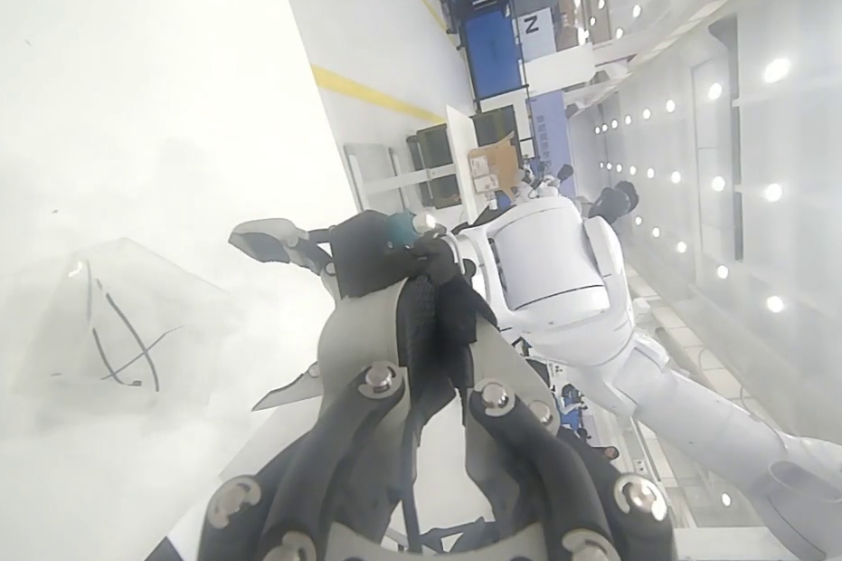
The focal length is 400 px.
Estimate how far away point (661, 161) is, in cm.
621.6
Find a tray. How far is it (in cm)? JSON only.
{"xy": [54, 328], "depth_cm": 25.0}
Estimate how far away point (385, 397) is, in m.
0.09
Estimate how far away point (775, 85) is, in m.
4.68
